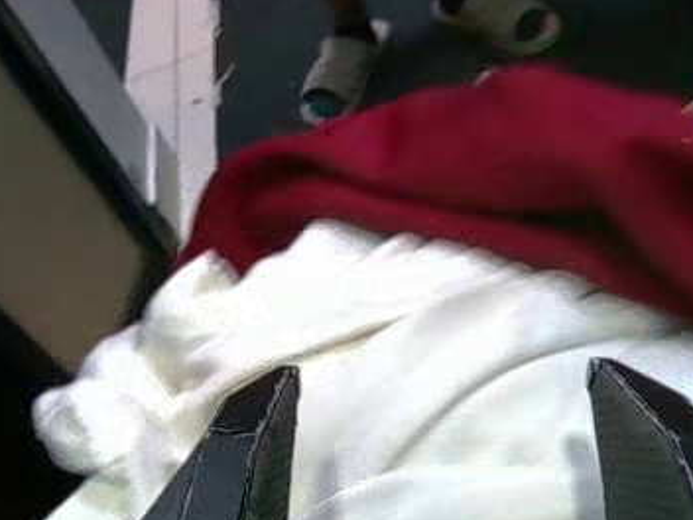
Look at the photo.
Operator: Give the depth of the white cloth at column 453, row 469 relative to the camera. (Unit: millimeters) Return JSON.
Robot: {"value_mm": 146}
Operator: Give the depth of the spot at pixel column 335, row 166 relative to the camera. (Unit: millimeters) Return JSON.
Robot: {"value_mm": 211}
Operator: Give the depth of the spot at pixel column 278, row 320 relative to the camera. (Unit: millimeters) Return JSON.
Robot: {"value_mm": 192}
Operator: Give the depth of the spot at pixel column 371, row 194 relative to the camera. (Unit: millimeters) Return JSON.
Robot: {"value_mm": 207}
